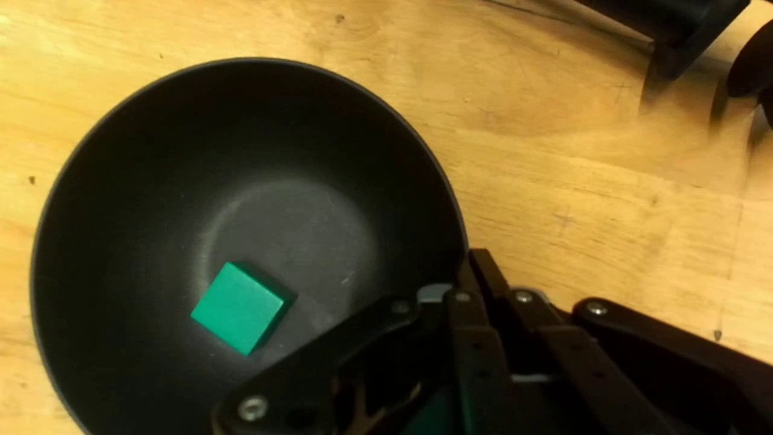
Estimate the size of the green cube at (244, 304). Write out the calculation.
Actual size: about 3.5 cm
Edge pixels: (221, 338), (265, 274)
Size in pixels = sqrt((265 - 221)^2 + (338 - 274)^2) = 78 px
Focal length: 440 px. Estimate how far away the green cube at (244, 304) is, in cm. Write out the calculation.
Distance = focal length * actual size / size in pixels = 440 * 3.5 / 78 = 19.7 cm
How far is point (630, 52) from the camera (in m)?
0.256
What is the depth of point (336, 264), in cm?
22.1
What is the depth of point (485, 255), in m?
0.160
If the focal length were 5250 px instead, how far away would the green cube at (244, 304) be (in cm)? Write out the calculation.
Distance = focal length * actual size / size in pixels = 5250 * 3.5 / 78 = 235.6 cm
